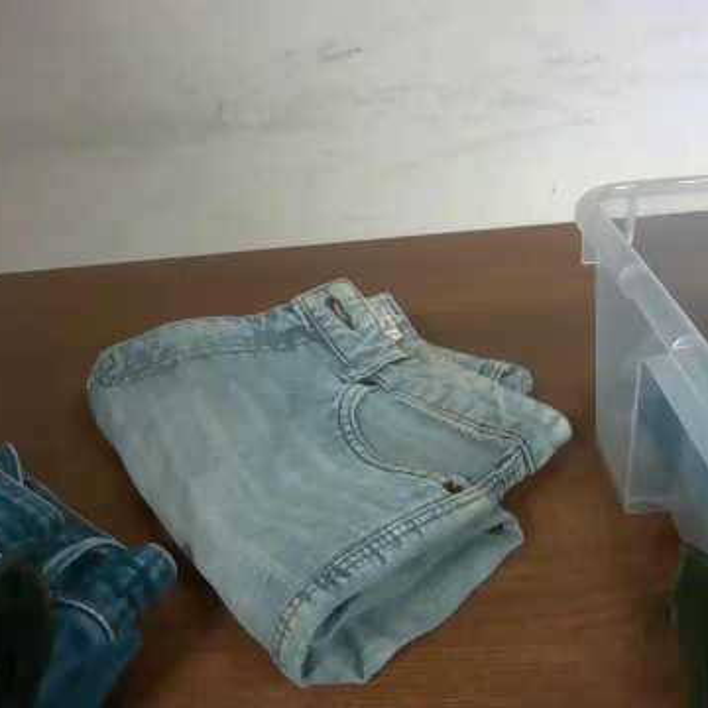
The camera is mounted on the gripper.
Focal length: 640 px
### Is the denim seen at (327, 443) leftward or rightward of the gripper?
left

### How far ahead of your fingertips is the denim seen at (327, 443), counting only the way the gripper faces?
about 20.8 cm

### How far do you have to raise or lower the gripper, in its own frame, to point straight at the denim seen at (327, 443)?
down 11.5 cm

